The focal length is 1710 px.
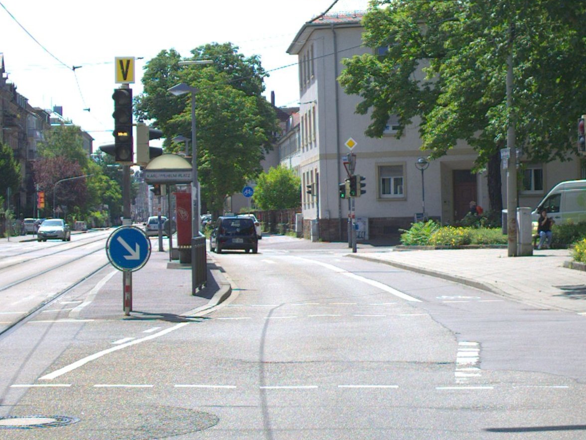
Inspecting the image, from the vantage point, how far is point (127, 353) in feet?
63.6

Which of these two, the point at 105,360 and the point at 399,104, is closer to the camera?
the point at 105,360

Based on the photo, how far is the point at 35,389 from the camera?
599 inches

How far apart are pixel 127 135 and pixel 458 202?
55010 millimetres

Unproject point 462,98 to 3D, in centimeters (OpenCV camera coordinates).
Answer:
(700, -498, 7020)

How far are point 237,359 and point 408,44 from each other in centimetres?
5484

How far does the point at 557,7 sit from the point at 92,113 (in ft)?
38.4

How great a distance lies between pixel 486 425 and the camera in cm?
1265

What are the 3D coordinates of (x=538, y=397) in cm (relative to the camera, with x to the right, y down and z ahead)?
(209, 150, 1453)

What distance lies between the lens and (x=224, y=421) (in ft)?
41.0

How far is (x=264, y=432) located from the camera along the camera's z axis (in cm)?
1199

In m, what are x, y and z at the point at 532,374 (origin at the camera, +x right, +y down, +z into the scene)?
(2.36, 1.51, 16.74)

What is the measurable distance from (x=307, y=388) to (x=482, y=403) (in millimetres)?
1952

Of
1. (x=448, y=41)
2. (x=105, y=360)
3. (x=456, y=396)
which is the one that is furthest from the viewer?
(x=448, y=41)

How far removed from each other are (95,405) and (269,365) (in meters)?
4.23

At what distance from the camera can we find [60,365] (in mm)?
17624

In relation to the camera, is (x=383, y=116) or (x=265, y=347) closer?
(x=265, y=347)

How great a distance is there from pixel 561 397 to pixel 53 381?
185 inches

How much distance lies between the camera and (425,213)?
7976 cm

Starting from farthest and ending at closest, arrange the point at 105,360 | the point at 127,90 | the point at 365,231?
the point at 365,231 → the point at 127,90 → the point at 105,360

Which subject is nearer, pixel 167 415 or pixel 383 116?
pixel 167 415

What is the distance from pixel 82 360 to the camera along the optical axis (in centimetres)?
1836

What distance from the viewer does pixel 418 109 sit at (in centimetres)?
7187
